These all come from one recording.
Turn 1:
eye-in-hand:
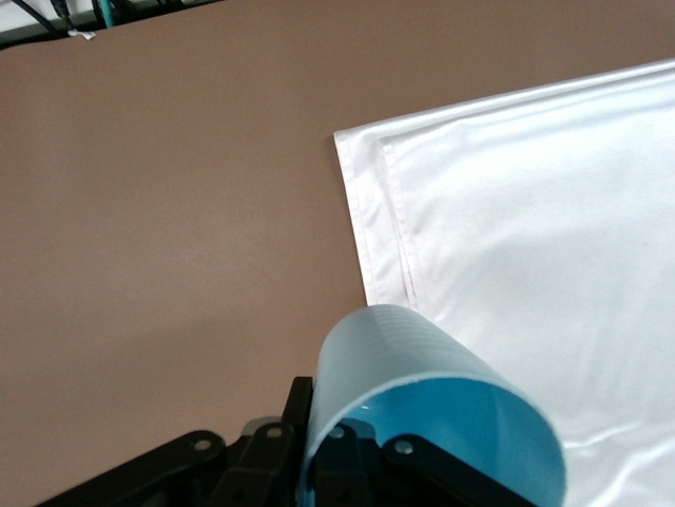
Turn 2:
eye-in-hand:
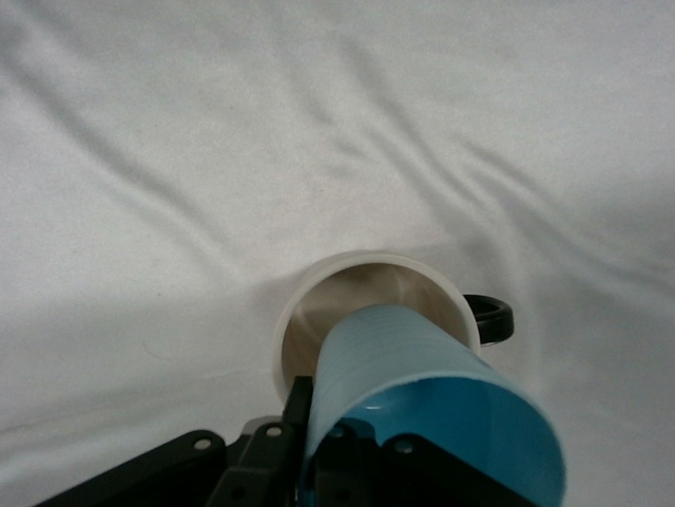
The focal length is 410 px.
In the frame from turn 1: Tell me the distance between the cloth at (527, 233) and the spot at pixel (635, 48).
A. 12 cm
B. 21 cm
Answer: B
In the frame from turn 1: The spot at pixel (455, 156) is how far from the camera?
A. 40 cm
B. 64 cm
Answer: A
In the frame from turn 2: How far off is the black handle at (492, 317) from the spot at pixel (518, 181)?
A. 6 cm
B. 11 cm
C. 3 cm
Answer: B
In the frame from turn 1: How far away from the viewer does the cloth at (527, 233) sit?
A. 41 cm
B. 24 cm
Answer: A
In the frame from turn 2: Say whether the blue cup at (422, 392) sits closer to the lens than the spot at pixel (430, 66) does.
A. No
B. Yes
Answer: B
